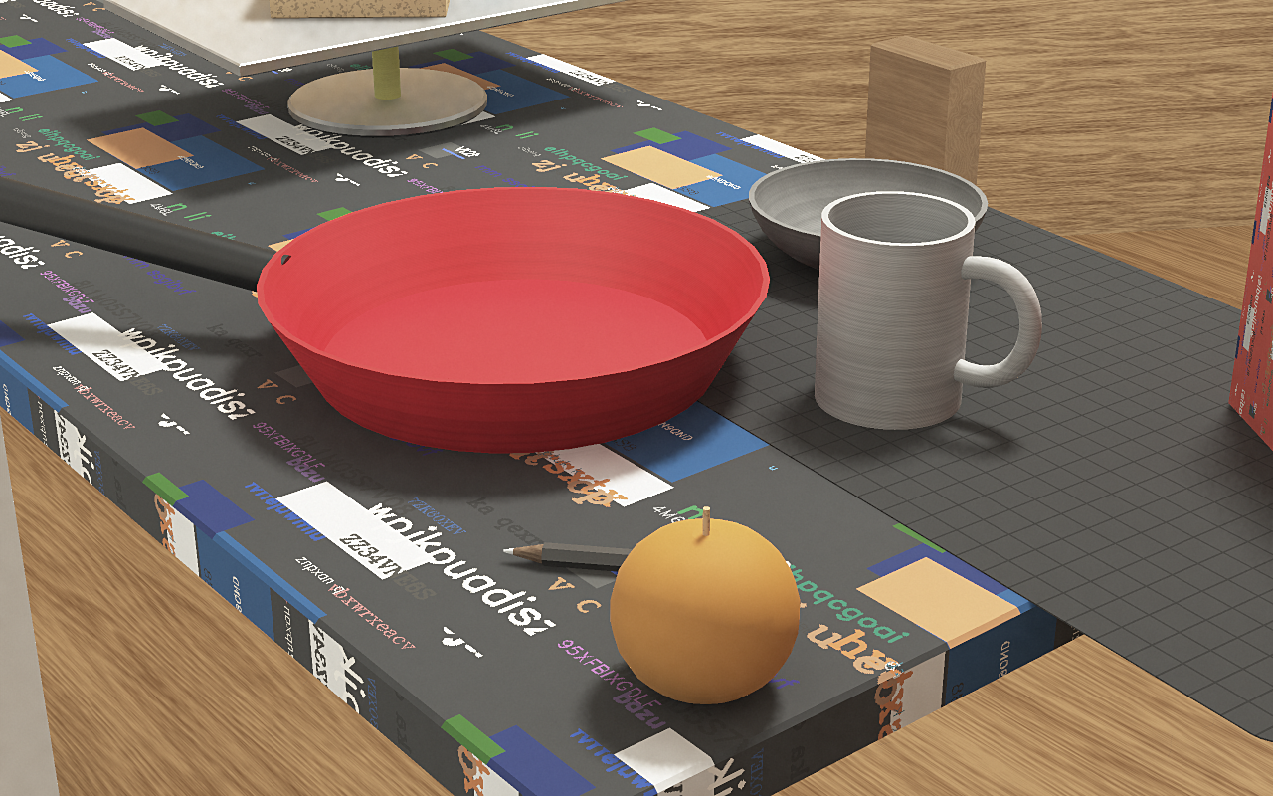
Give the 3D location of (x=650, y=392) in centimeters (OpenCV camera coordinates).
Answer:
(0.6, -0.2, 87.6)

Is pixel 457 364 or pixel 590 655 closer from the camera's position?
pixel 590 655

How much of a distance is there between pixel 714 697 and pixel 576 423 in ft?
0.68

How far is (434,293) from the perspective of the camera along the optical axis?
103.3cm

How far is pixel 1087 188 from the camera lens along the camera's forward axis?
3501mm

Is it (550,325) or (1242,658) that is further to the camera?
(550,325)

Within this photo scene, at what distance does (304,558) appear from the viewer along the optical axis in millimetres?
802

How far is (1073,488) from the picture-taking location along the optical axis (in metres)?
0.85

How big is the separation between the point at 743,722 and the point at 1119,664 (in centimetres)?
171.1

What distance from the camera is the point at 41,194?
984mm

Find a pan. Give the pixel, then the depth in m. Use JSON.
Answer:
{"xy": [474, 306], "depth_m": 1.017}

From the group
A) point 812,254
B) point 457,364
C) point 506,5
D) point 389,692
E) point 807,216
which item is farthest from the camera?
point 506,5

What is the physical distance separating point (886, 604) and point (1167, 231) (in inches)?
115.37

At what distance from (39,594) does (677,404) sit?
1.74 metres

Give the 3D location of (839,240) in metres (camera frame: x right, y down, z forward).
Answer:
(0.089, -0.069, 0.878)

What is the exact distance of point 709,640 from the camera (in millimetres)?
676

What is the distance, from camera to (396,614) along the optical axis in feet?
2.51

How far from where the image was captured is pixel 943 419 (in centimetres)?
90.9
